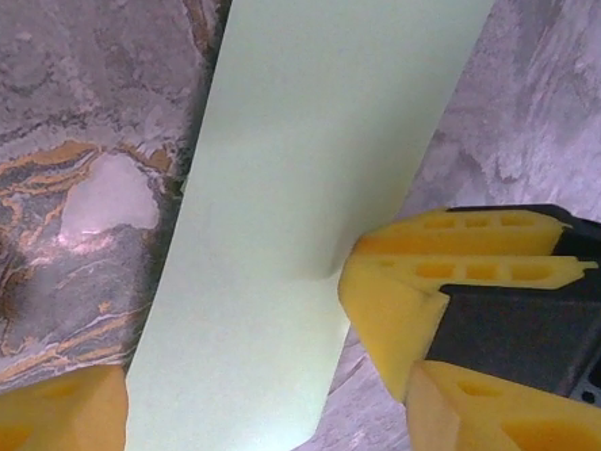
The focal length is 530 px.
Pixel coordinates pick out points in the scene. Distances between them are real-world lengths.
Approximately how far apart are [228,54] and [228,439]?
0.122 meters

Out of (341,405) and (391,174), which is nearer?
(391,174)

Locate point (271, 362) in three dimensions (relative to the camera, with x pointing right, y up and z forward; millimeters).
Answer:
(-9, -43, 170)

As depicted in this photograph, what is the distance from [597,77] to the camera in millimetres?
300

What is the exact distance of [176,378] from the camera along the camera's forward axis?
0.450 feet

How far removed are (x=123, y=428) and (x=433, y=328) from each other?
0.078m

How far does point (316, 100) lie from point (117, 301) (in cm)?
6.6

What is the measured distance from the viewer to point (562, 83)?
262 millimetres

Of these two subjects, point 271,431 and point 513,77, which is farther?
point 513,77

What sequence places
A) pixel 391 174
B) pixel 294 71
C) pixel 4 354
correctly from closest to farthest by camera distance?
pixel 4 354 → pixel 294 71 → pixel 391 174

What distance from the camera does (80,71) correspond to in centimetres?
8.2

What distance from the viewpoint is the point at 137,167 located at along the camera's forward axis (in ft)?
0.325

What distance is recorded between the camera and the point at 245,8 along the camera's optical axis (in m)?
0.101

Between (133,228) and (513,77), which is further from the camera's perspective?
(513,77)

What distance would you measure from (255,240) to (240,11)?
57mm

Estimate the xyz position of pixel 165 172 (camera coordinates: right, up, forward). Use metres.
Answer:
(-0.027, 0.011, 0.105)

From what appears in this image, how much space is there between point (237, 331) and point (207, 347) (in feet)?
0.034

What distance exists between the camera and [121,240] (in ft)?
0.341

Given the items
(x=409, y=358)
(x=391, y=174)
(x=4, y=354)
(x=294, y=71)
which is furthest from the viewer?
(x=391, y=174)

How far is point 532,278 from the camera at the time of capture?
14.3cm

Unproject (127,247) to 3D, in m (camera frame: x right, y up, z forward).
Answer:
(-0.035, -0.004, 0.106)

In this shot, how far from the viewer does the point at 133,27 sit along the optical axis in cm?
8.6

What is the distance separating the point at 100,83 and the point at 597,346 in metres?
0.122
